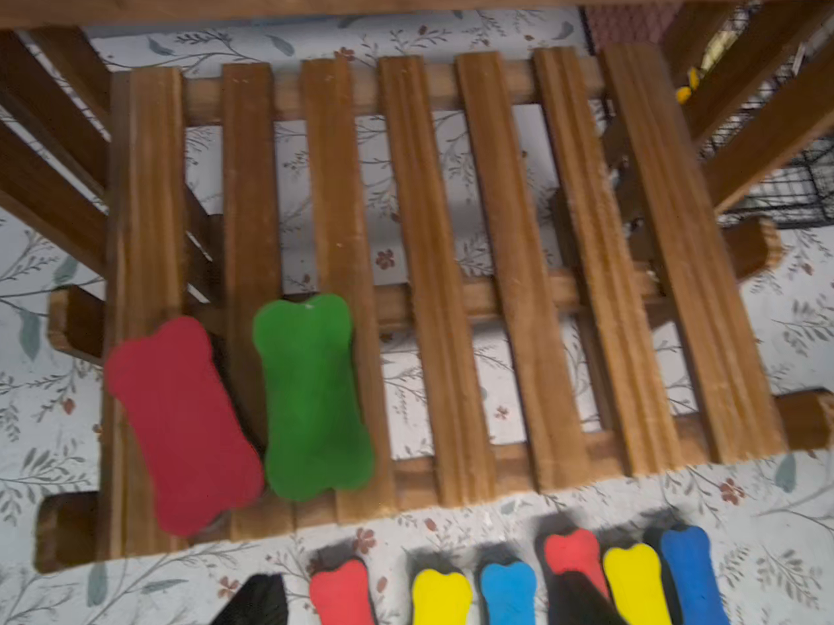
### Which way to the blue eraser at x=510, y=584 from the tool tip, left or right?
right

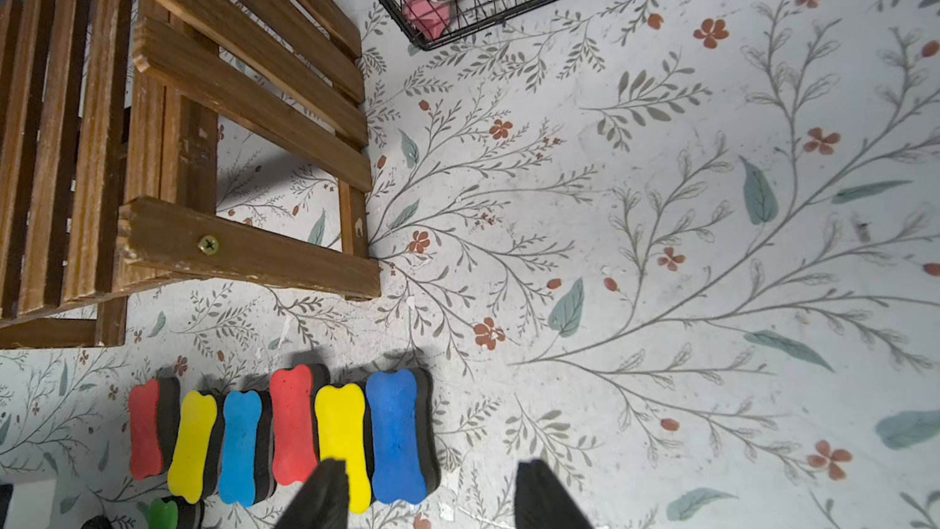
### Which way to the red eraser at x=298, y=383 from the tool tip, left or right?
left

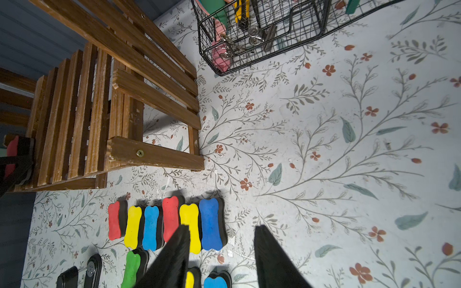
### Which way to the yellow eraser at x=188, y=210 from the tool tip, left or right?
left

